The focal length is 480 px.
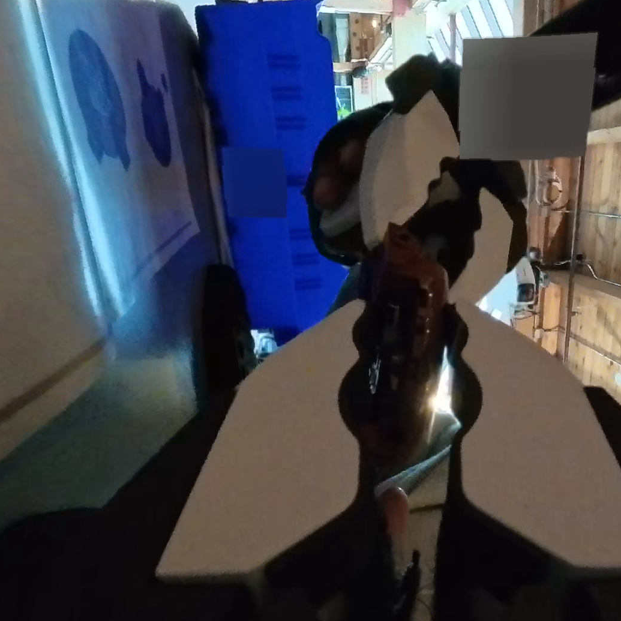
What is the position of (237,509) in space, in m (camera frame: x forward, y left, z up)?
(0.074, 0.010, -0.030)

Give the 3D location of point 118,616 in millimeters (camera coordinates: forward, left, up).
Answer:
(63, 22, -38)

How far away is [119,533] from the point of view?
7.4 cm

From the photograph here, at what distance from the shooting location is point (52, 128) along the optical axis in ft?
0.40

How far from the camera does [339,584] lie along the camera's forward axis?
2.83 inches

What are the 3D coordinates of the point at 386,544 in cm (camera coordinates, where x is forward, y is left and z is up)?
(15.4, -2.7, -7.8)

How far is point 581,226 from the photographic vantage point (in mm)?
3861

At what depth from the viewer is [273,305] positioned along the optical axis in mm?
484

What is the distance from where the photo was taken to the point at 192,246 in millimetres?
327

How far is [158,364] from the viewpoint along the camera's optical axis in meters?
0.22

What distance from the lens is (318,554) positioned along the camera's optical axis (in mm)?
67

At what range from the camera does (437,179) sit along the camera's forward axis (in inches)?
6.67
